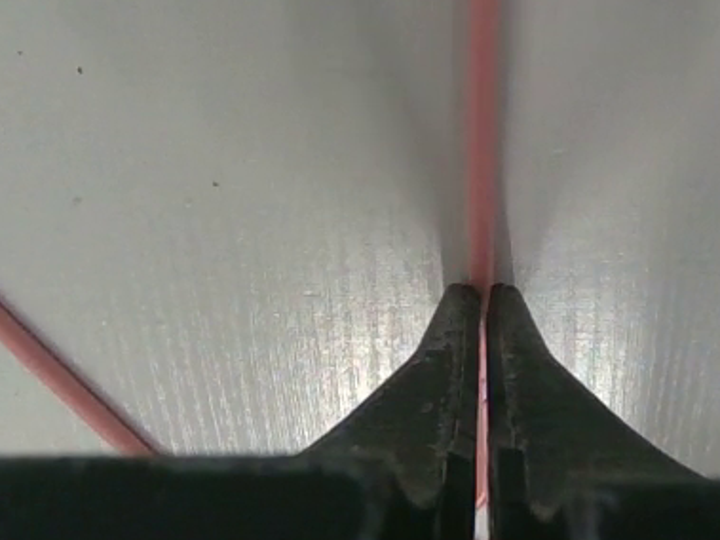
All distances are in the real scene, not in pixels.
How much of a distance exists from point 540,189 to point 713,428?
72 mm

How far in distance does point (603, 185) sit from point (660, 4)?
1.26 inches

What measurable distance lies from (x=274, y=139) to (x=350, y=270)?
1.11 inches

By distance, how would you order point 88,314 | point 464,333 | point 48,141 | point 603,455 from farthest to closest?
1. point 88,314
2. point 48,141
3. point 464,333
4. point 603,455

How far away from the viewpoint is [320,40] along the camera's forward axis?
12.3cm

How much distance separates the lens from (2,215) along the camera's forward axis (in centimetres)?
14.8

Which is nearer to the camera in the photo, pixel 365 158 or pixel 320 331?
pixel 365 158

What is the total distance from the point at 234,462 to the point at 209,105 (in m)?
0.10

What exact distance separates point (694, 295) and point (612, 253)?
0.02 meters

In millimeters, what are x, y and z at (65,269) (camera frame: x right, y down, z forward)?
(-51, -1, 154)

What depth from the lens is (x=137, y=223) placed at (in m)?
0.15

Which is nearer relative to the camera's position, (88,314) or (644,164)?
(644,164)

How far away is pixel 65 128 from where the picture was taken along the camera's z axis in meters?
0.14

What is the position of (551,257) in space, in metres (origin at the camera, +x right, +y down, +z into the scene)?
(0.034, -0.002, 0.143)

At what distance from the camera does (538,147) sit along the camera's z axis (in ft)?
0.43

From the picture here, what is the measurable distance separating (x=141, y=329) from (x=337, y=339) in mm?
36

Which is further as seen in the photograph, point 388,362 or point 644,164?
point 388,362

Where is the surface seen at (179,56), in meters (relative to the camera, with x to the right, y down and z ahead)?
(-0.027, -0.032, 0.127)

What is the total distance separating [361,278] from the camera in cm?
15.0

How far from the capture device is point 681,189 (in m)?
0.13

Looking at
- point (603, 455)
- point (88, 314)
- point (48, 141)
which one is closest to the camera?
point (603, 455)

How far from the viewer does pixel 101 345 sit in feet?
0.54

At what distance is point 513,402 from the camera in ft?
0.30
